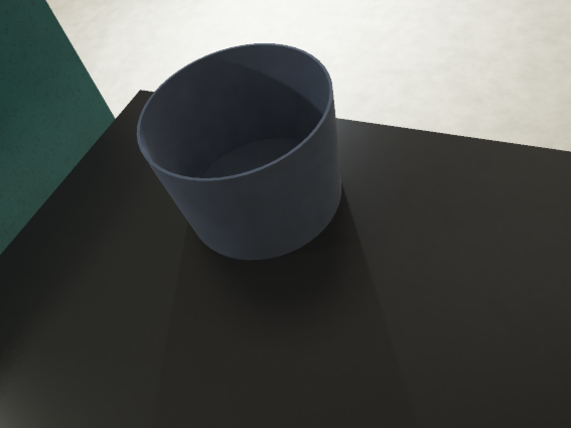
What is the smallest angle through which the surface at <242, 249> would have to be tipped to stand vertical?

About 4 deg.

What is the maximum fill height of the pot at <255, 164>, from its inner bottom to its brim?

About 16.9 centimetres.

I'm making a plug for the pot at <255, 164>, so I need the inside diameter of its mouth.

About 24.2 centimetres.

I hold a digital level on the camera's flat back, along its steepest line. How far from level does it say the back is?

About 40 deg.

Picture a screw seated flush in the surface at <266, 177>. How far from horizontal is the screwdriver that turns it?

About 3 deg.

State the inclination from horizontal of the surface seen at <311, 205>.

About 86 deg.

